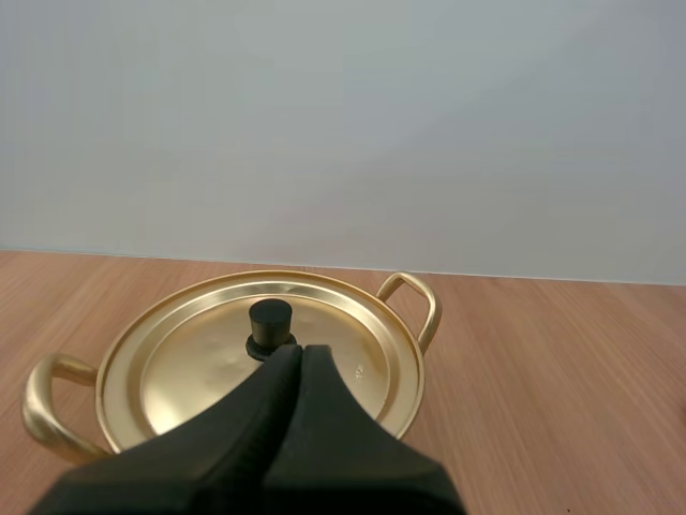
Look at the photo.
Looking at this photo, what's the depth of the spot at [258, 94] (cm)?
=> approximately 35.7 cm
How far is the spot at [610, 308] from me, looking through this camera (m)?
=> approximately 0.423 m
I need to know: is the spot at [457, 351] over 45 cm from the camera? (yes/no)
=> no
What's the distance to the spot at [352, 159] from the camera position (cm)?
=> approximately 38.9 cm
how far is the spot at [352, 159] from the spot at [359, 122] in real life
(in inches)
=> approximately 1.3 in
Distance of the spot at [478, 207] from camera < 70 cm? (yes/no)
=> yes
